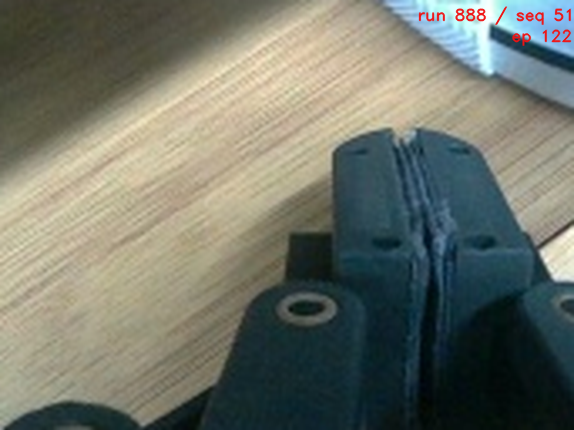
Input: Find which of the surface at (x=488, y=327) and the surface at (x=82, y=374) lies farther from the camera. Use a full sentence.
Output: Of the surface at (x=488, y=327) and the surface at (x=82, y=374), the one sitting further away is the surface at (x=82, y=374).
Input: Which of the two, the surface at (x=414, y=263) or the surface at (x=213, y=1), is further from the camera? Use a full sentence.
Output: Of the surface at (x=414, y=263) and the surface at (x=213, y=1), the more distant from the viewpoint is the surface at (x=213, y=1).
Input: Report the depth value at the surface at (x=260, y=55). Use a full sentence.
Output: Relative to the camera, the surface at (x=260, y=55) sits at a depth of 137 millimeters.
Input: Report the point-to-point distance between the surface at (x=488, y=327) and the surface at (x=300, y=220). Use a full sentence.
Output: The actual distance between the surface at (x=488, y=327) and the surface at (x=300, y=220) is close to 48 millimeters.
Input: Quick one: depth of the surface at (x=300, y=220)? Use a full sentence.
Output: As far as I can tell, the surface at (x=300, y=220) is 120 millimeters from the camera.
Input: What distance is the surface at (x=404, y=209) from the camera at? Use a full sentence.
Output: As far as I can tell, the surface at (x=404, y=209) is 85 millimeters from the camera.
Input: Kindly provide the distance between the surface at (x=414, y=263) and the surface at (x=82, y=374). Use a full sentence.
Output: distance from the surface at (x=414, y=263) to the surface at (x=82, y=374) is roughly 64 millimeters
